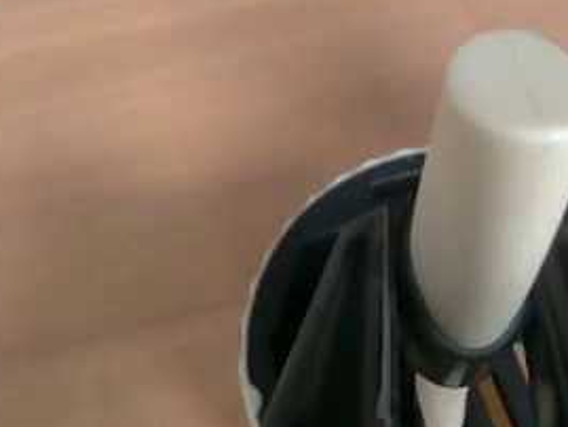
Is pixel (7, 415) or is pixel (395, 110) the farther one from the camera?
A) pixel (7, 415)
B) pixel (395, 110)
Answer: B
Is pixel (96, 56) or is pixel (222, 242) the farther one from the camera?
A) pixel (96, 56)
B) pixel (222, 242)
Answer: A
Is pixel (167, 178) or is pixel (245, 7) the farther one from the camera?
A) pixel (167, 178)
B) pixel (245, 7)
Answer: B
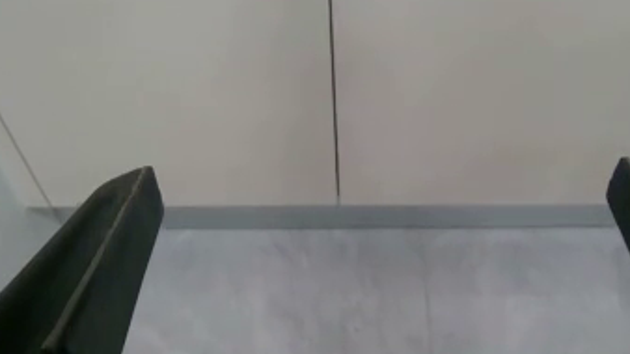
Is the double doors at (494, 17) or is pixel (323, 133) the farther one from the camera?
A) pixel (323, 133)
B) the double doors at (494, 17)
Answer: A
Is pixel (36, 138) or is pixel (32, 36) the farther one from the camera?
A) pixel (32, 36)
B) pixel (36, 138)
Answer: B
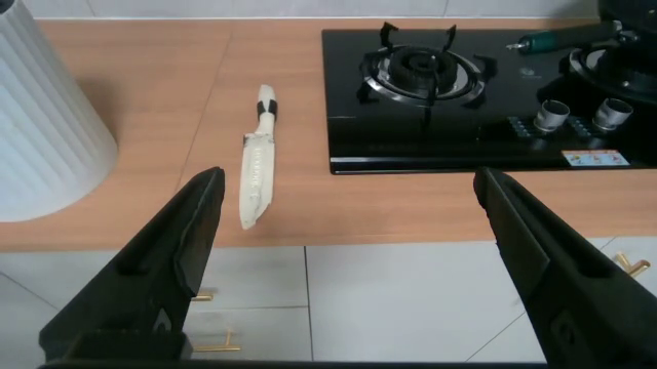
Is the knife at (257, 168) or is pixel (529, 85) the farther one from the camera?
A) the knife at (257, 168)
B) pixel (529, 85)
Answer: B
Is pixel (477, 130) or is pixel (272, 41) the farther one from the camera?
A) pixel (272, 41)
B) pixel (477, 130)
Answer: A
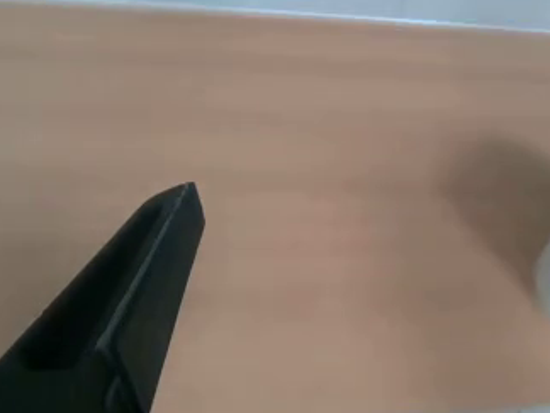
Is pixel (4, 60) or is pixel (530, 352) the farther one from the camera?
A) pixel (4, 60)
B) pixel (530, 352)
Answer: A
